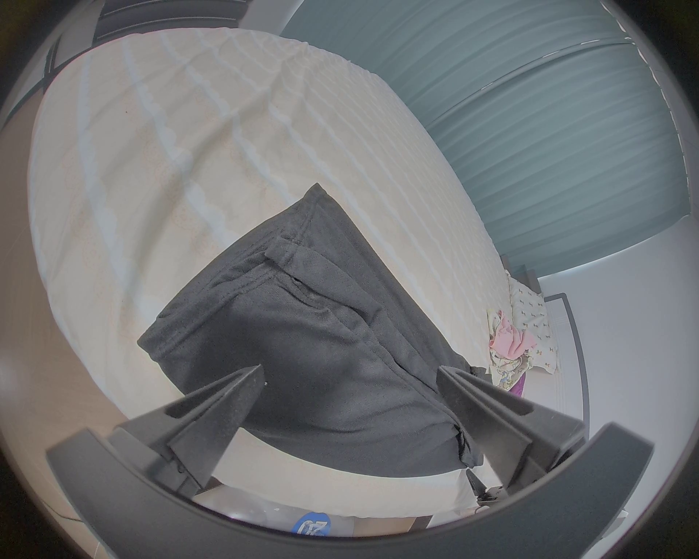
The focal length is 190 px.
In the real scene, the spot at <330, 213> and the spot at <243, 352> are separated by 14.5 cm, point to point.
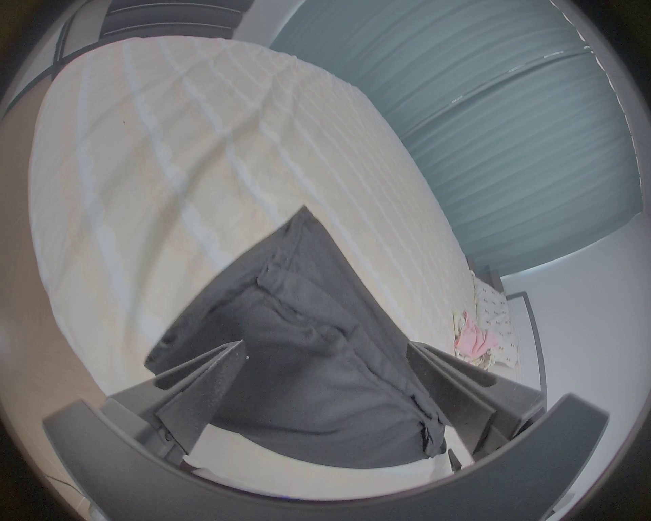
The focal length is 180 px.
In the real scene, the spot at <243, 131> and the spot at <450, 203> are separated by 169.5 cm, point to point.
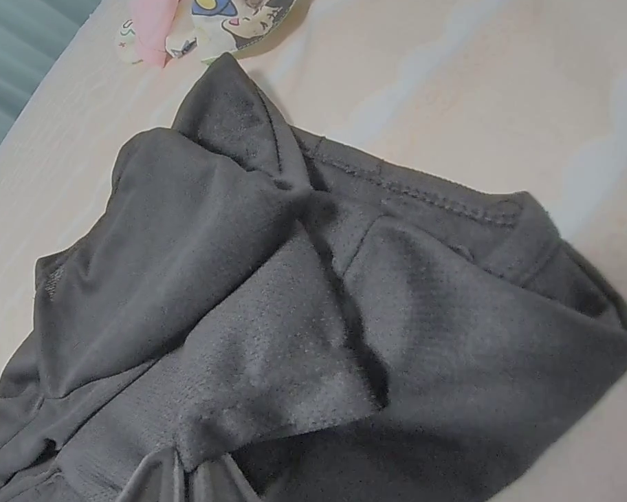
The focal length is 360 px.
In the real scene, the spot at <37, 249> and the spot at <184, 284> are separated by 27.8 cm, point to point.
